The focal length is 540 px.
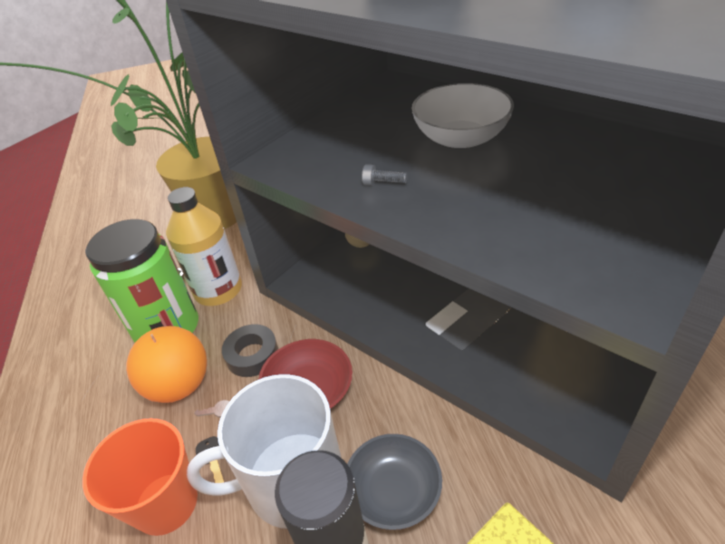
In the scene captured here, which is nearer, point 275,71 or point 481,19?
point 481,19

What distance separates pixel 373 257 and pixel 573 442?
31.9cm

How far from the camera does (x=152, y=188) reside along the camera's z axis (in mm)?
887

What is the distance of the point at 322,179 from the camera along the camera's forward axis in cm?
51.4

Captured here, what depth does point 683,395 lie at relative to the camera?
1.708 feet

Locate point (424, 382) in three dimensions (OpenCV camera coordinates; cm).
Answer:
(6.3, 11.3, 54.7)

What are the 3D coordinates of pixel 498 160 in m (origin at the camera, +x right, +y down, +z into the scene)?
(0.130, -0.106, 0.509)

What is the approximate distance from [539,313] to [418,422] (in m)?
0.200

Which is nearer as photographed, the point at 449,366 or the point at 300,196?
the point at 300,196

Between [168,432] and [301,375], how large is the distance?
0.504 ft

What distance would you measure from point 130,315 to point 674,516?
0.548 meters

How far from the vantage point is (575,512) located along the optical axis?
451 mm

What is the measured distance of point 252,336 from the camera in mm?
610

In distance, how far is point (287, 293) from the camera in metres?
0.651

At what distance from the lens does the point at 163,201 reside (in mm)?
854

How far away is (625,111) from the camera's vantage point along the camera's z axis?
0.528 meters

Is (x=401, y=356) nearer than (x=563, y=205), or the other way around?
(x=563, y=205)
